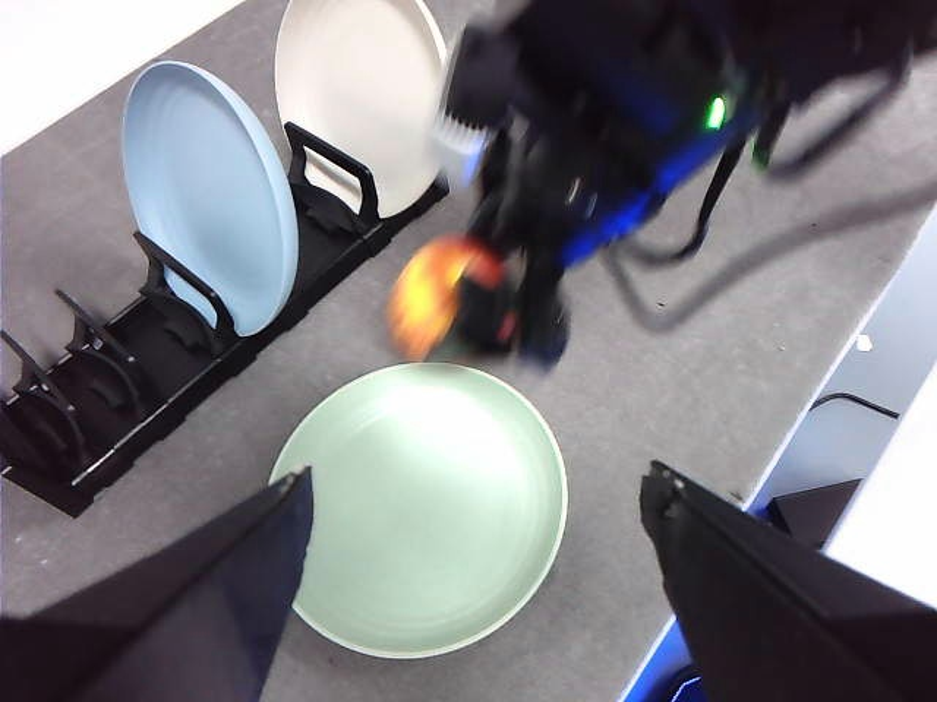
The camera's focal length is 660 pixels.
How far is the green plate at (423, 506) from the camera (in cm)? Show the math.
Actual size ≈ 19.9 cm
Opposite edges: (397, 364), (450, 651)
Size in pixels = √((450 - 397)² + (651 - 364)²) = 292 px
Depth = focal length · actual size / size in pixels = 660 · 19.9 / 292 = 45.0 cm
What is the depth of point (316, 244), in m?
0.59
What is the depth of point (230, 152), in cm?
48.4
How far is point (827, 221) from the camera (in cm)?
57.1
